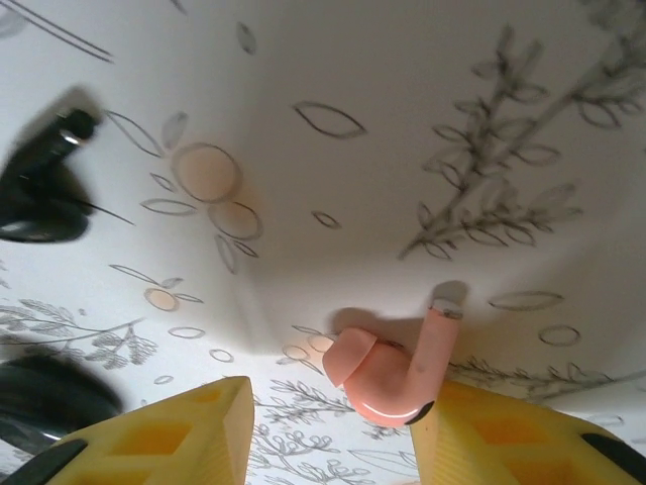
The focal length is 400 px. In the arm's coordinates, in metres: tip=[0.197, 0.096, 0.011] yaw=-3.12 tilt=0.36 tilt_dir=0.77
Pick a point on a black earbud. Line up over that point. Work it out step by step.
Black earbud: pixel (38, 212)
Spot straight below the gripper: (336, 373)
Gap right in the image ≈ -0.055 m
Gap up in the image ≈ 0.045 m
Image right, in the arm's axes = (cos(yaw), sin(yaw)) = (cos(-3.12), sin(-3.12)) = (-1.000, -0.022)
Image up, in the arm's axes = (-sin(yaw), cos(yaw)) = (0.022, -1.000)
Move = gap right × image right + gap up × image up = -0.055 × (-1.000, -0.022) + 0.045 × (0.022, -1.000) = (0.056, -0.044) m
New position = tip + move = (0.197, 0.096) + (0.056, -0.044) = (0.253, 0.052) m
Length of the move = √(0.056² + (-0.044)²) = 0.071 m
Lined up to begin with (within 0.02 m)? 0.071 ≥ 0.02, so no
